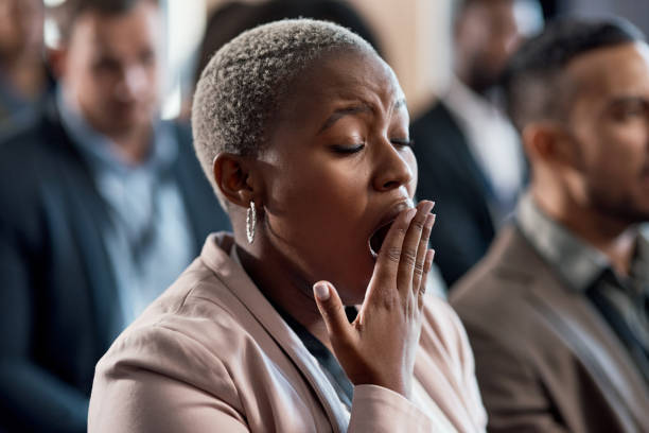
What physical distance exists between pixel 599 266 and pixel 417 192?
3.63ft

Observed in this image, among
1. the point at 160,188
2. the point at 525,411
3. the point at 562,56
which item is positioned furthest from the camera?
the point at 160,188

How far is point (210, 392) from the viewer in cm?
113

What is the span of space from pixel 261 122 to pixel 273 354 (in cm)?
30

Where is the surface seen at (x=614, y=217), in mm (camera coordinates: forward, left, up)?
(2109, -630, -1)

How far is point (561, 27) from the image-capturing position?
2.27 metres

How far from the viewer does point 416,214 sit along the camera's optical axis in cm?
122

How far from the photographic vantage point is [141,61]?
8.77ft

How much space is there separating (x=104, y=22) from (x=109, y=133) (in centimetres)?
30

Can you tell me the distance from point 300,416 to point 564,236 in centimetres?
108

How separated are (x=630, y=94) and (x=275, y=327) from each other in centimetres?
116

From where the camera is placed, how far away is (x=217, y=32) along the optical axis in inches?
91.0

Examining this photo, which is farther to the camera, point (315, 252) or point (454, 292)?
point (454, 292)

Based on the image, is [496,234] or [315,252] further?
[496,234]

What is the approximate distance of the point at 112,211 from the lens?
2.53 meters

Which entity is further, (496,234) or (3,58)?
(3,58)

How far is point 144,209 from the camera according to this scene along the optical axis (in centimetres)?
265

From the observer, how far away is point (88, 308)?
239cm

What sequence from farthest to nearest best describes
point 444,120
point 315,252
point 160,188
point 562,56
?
1. point 444,120
2. point 160,188
3. point 562,56
4. point 315,252

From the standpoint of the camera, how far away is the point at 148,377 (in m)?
1.12

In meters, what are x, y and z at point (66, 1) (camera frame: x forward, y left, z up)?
(2.67, 0.71, 0.59)

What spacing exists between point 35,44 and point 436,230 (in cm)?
184

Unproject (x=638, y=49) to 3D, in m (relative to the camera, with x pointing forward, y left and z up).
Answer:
(2.12, -0.69, 0.36)
